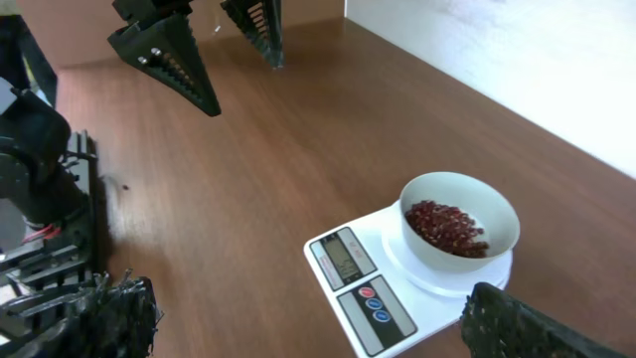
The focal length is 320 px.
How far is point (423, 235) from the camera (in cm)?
35.6
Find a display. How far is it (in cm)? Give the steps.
Pixel: (345, 265)
Endpoints: (328, 239), (351, 275)
Span in pixels = √((351 − 328)² + (275 − 239)²) = 43 px
Actual span ≈ 5.3 cm
Depth = focal length × actual span ÷ span in pixels = 320 × 5.3 ÷ 43 = 39.4 cm
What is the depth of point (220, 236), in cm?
42.1
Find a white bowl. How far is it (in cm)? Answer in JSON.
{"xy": [453, 189], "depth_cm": 38.3}
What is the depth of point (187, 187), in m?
0.485
